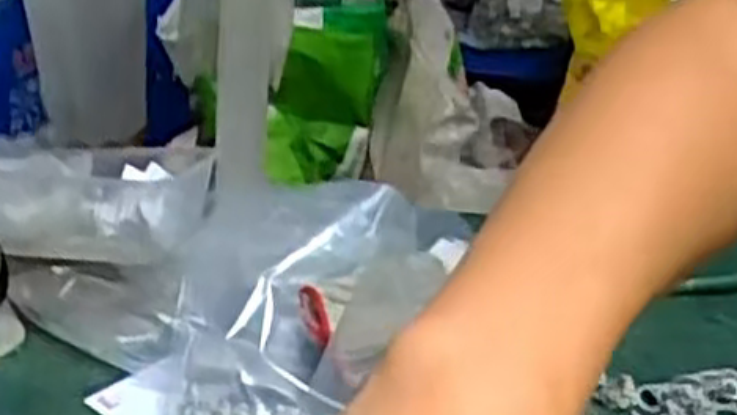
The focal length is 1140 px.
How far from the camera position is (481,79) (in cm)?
193.8

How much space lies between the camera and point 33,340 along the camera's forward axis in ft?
2.228

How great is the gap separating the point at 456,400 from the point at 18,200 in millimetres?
478

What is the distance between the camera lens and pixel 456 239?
2.794ft

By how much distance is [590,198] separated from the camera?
31.8 centimetres

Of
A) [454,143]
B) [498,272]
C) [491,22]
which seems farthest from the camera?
[491,22]

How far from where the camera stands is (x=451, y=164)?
1698 mm

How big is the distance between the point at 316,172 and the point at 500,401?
1.478 meters

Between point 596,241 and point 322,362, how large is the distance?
33.3 cm

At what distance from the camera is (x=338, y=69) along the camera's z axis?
1.755m

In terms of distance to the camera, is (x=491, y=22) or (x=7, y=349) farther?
(x=491, y=22)

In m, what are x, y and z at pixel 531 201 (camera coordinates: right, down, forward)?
(0.045, -0.002, 0.315)

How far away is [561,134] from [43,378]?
423 mm

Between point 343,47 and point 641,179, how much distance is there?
1415 mm

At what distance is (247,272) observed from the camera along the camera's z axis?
710 millimetres

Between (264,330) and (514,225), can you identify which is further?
(264,330)

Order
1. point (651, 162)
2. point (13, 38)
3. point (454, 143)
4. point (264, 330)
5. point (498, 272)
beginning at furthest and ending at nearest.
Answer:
point (13, 38) → point (454, 143) → point (264, 330) → point (651, 162) → point (498, 272)

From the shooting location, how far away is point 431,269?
724 mm

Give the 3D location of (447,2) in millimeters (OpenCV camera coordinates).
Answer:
(134, -350, 1952)

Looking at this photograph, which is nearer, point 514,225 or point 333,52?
point 514,225

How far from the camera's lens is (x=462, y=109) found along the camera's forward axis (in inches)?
65.84

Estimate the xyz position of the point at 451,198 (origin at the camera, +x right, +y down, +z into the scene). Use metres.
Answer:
(0.128, -0.013, 1.756)

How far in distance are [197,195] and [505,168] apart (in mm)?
1248
